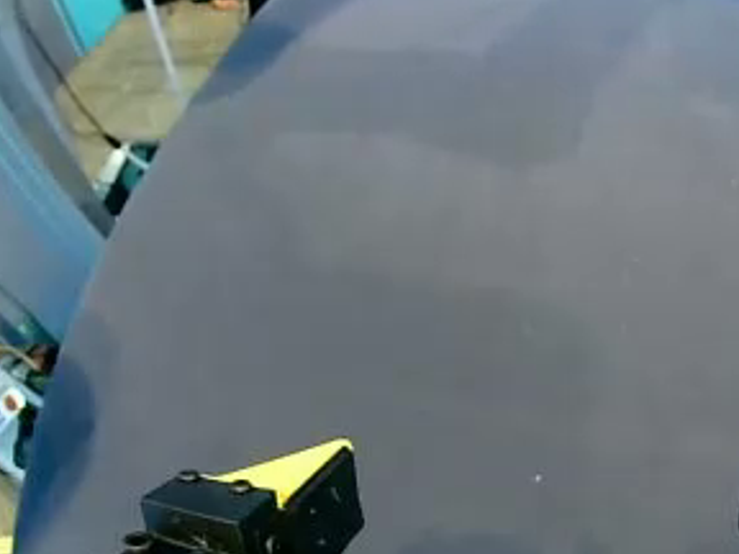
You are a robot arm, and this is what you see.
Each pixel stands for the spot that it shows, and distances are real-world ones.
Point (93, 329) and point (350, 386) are 24.1 centimetres apart.
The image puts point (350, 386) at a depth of 35.9 centimetres.
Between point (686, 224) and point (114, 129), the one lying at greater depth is point (114, 129).
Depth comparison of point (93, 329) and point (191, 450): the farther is point (93, 329).
